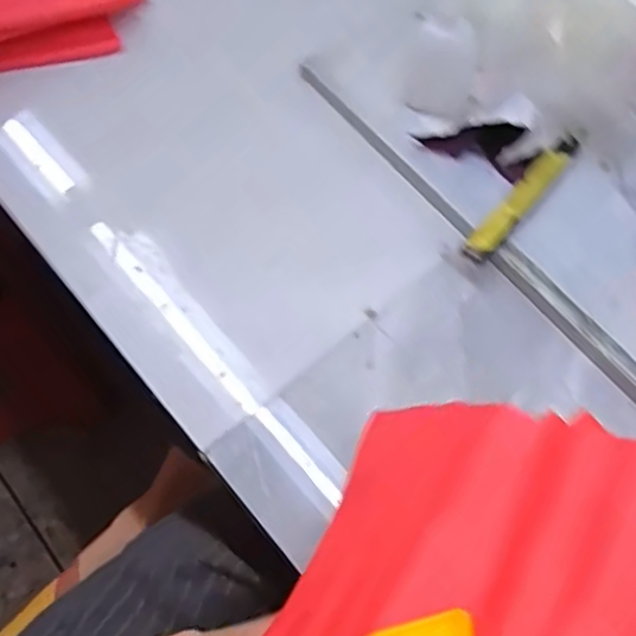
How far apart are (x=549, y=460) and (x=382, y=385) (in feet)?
0.50

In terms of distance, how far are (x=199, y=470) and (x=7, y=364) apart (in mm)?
749

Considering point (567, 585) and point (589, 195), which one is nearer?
point (567, 585)

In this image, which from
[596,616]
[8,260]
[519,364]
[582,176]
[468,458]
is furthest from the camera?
[8,260]

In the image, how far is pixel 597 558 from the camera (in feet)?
0.73

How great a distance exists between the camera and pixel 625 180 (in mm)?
438

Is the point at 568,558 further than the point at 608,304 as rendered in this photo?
No

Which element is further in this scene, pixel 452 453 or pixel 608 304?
pixel 608 304

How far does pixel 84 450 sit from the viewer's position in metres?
1.14

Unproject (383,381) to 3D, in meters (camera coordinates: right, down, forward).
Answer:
(0.037, 0.035, 0.393)

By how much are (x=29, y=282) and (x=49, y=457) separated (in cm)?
28.7

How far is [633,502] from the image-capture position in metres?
0.23

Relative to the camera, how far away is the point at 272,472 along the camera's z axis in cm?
37.0

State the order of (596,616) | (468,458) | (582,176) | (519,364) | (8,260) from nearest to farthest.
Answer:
1. (596,616)
2. (468,458)
3. (519,364)
4. (582,176)
5. (8,260)

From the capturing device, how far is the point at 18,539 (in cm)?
112.2

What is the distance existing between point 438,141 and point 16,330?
97.5cm

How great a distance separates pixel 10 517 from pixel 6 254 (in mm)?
426

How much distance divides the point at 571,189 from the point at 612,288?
0.07m

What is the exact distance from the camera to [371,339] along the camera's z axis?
15.85 inches

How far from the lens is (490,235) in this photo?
0.41 meters

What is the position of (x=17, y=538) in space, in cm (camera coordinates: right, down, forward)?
(-47.6, 34.7, 112.1)

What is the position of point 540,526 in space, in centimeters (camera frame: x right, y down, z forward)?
(7.3, 6.9, 23.6)

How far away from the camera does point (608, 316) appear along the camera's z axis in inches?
15.59
